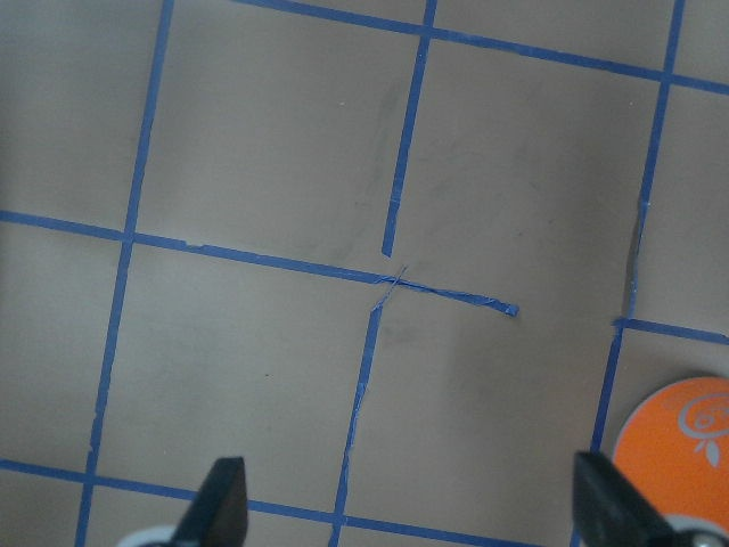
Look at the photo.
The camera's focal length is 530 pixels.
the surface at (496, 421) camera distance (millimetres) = 518
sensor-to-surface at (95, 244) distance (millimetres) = 503
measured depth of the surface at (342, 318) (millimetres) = 510
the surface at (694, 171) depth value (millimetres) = 509
